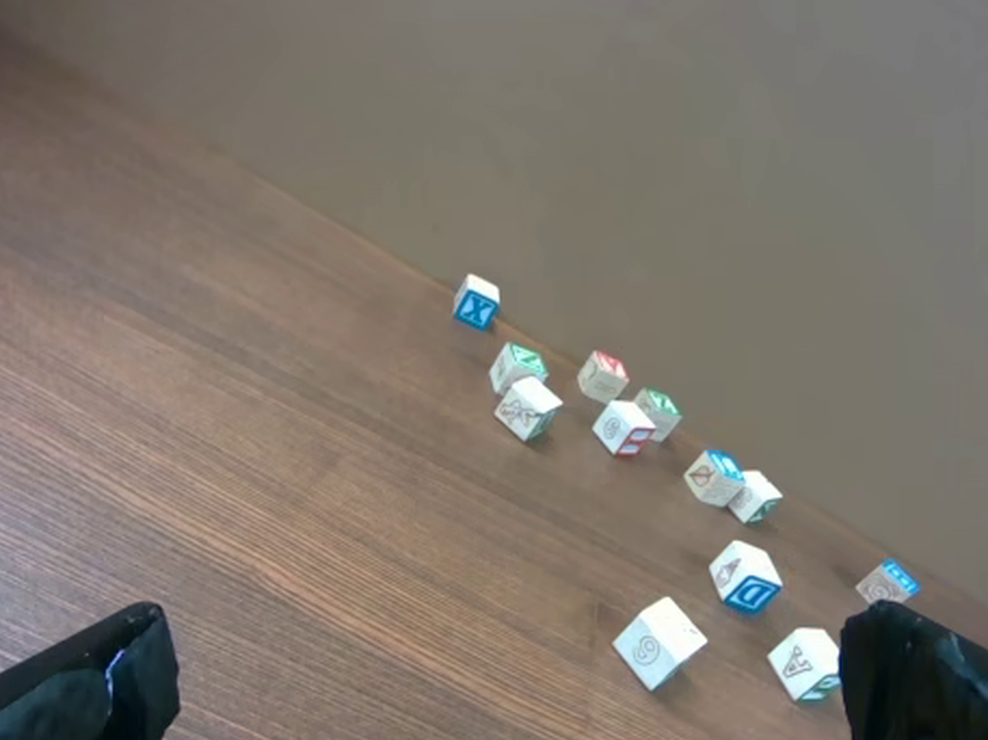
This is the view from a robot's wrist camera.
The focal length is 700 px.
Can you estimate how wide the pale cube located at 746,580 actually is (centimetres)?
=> ~4.1 centimetres
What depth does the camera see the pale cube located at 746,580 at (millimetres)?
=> ~448 millimetres
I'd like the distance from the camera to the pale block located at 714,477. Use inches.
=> ~21.6 inches
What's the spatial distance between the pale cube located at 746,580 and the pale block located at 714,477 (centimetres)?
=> ~11.4 centimetres
